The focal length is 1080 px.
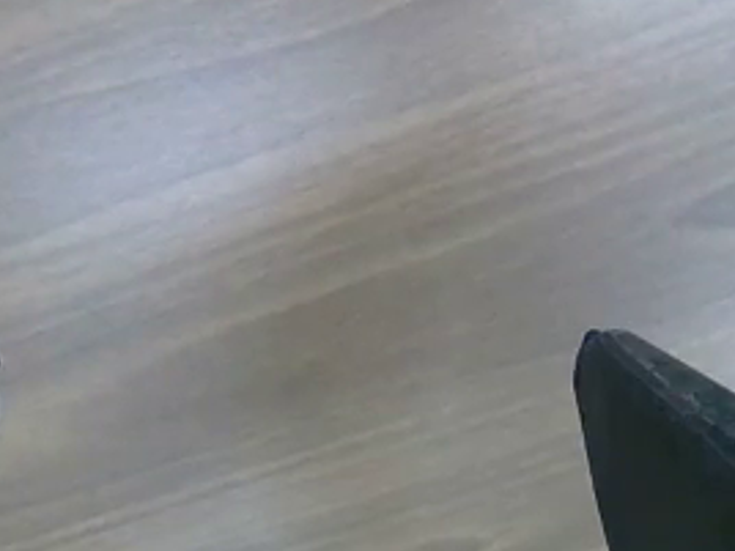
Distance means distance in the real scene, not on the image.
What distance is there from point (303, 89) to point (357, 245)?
4.5 cm

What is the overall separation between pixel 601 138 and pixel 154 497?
0.16 meters

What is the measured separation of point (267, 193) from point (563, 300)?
0.09 meters

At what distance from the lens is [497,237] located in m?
0.30

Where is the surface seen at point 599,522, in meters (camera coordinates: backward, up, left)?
(-0.307, -0.069, -0.065)

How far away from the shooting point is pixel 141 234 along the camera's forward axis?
0.957 ft

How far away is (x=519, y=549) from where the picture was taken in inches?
12.07

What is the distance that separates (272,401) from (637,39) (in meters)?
0.14

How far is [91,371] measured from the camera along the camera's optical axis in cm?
29.5

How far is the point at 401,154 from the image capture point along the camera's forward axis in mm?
293

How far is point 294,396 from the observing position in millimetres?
299

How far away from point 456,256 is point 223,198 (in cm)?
6.6

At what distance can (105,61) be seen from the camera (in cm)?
28.6

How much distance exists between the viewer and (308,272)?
0.29 metres

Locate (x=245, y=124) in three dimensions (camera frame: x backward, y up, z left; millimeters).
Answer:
(-290, 41, 33)

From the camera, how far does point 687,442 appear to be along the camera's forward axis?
0.11 m

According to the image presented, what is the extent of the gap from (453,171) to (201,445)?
103 millimetres

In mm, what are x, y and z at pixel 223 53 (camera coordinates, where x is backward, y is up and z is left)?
(-287, 60, 39)
